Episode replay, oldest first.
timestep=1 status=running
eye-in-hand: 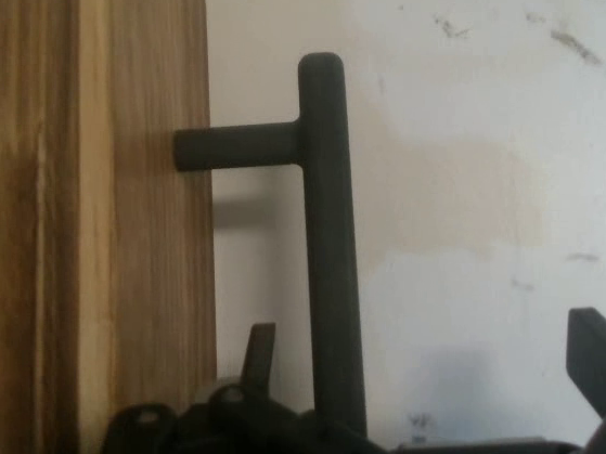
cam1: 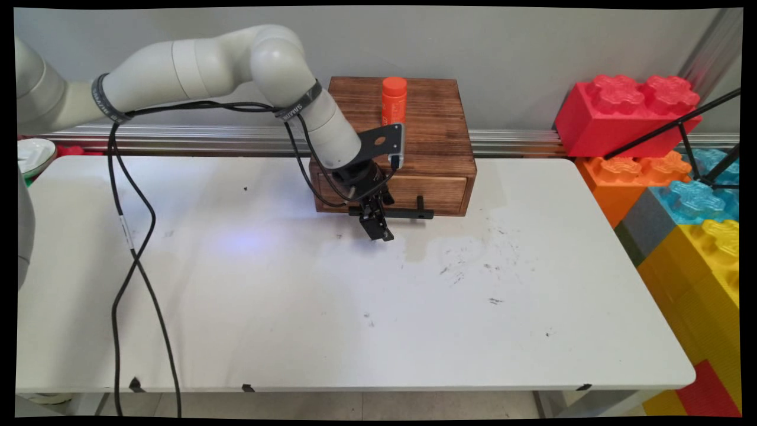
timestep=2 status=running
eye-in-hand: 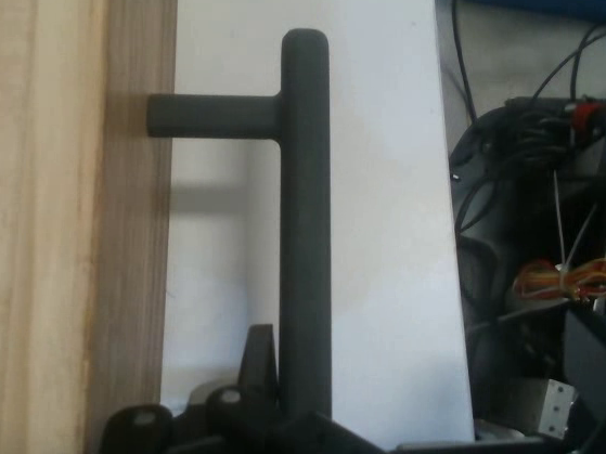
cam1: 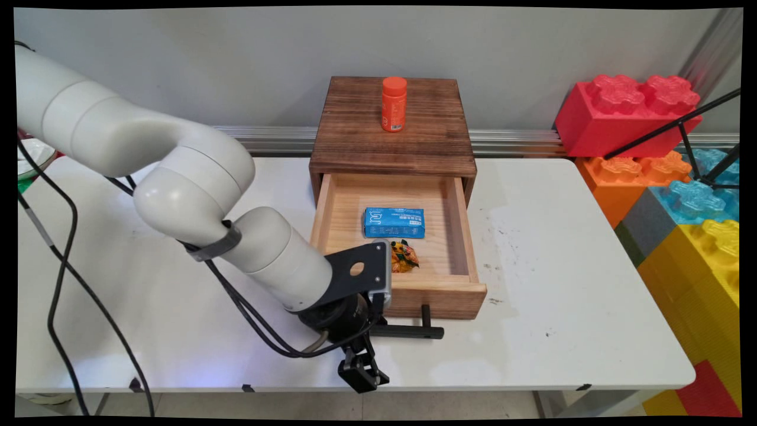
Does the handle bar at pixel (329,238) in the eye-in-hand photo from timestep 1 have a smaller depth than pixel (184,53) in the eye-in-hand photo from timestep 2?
Yes

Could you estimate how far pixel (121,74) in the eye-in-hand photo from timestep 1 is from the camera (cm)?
16.0 cm

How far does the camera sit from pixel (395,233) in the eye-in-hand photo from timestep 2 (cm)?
26.7 cm

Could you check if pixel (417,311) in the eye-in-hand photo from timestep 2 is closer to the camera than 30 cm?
Yes

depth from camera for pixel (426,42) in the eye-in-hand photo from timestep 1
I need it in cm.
27.0 cm

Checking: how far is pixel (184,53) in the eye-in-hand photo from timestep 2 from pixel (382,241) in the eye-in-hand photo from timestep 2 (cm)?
11.4 cm

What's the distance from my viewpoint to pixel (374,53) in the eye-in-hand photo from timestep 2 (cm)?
28.2 cm

